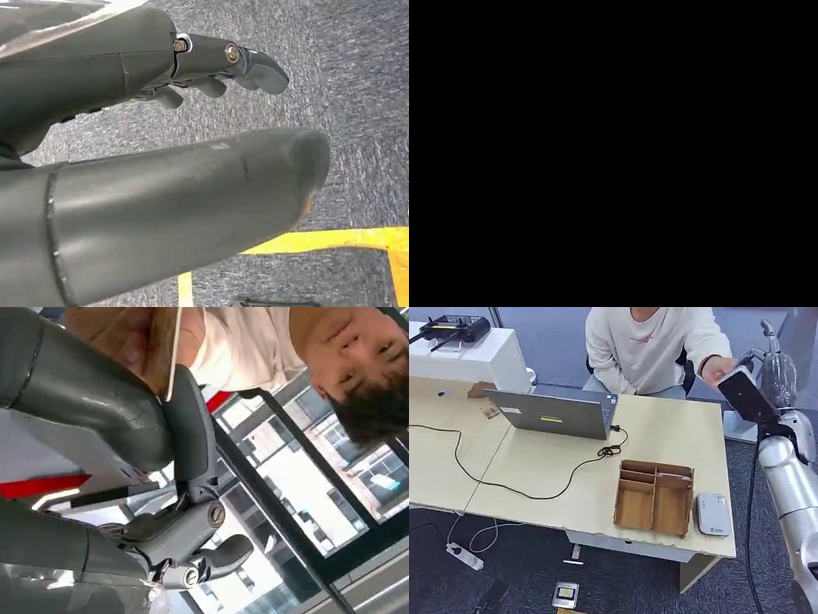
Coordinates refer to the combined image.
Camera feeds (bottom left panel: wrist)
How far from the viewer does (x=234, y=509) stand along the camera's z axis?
361.7cm

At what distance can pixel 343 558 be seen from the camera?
10.461 ft

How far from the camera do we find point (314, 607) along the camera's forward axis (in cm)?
342.9

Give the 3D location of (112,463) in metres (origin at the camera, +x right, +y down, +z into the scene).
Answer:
(-0.324, 0.009, 1.171)

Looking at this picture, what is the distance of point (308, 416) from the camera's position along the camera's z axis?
329.1cm

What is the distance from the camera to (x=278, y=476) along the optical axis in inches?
134.87

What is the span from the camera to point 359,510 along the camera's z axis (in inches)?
125.14

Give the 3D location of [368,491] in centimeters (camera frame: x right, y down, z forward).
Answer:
(151.5, 28.3, 314.8)

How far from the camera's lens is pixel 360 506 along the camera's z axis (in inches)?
124.92

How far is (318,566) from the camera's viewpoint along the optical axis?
3265 millimetres

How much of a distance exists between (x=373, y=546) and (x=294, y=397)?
1568 millimetres

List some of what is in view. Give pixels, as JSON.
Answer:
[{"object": "thin pale card", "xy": [175, 330]}]
